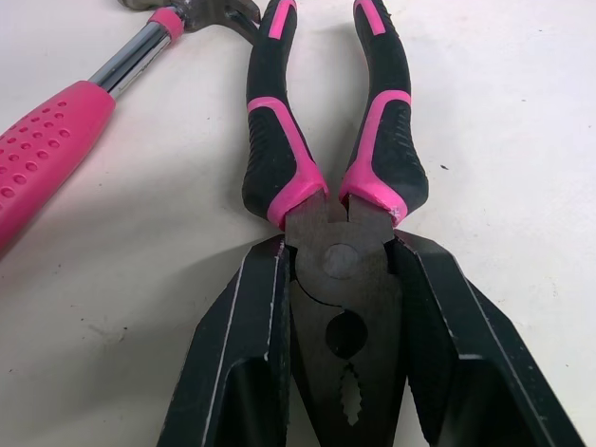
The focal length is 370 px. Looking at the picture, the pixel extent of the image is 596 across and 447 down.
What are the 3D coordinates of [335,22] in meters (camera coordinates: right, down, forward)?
(0.015, -0.081, 0.150)

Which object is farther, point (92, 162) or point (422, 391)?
point (92, 162)

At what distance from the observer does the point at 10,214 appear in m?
0.10

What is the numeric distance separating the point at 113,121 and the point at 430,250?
4.30 inches

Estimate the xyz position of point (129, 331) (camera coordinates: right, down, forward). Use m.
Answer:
(-0.042, 0.027, 0.092)

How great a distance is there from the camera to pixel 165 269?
0.10 m

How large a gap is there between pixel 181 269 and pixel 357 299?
4.9 cm

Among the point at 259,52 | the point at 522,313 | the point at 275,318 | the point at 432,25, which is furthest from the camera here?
the point at 432,25

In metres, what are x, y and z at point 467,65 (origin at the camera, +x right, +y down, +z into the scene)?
(0.063, -0.059, 0.138)

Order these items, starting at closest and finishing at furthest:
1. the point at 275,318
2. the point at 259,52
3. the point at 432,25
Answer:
the point at 275,318 < the point at 259,52 < the point at 432,25

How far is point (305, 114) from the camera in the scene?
129 millimetres

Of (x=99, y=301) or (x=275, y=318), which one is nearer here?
(x=275, y=318)

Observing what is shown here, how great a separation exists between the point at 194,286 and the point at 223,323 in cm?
3.9

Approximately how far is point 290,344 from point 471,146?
3.41 inches

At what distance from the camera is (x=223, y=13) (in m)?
0.14

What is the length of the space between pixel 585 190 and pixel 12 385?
0.16 metres

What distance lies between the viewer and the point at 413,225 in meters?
0.11

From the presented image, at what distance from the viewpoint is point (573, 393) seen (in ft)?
0.28

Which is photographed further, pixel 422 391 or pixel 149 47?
pixel 149 47

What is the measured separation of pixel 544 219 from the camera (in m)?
0.11

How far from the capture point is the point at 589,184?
4.38 inches

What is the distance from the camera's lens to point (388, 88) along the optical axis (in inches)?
4.24
